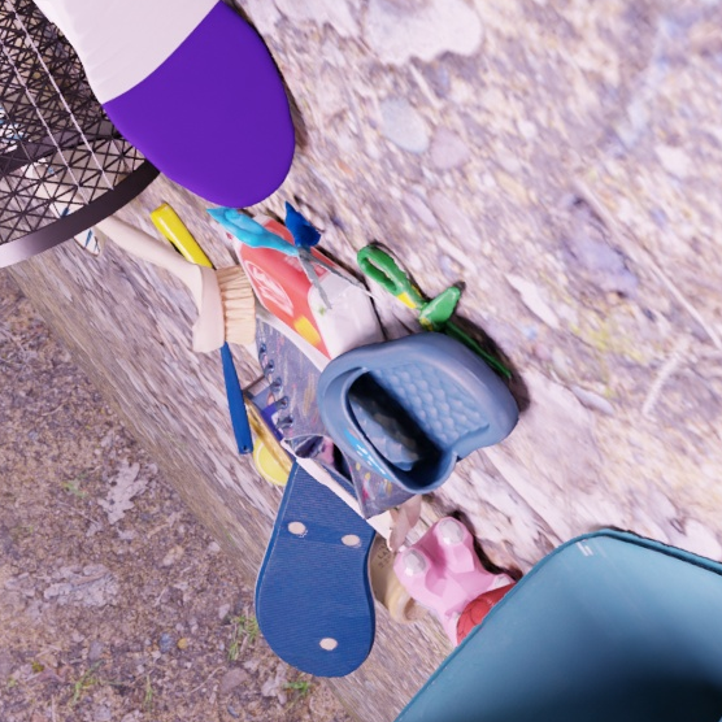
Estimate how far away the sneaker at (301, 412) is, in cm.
89.7
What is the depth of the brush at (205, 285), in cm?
92.4
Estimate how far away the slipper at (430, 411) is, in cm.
72.6
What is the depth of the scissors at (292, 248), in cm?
71.0
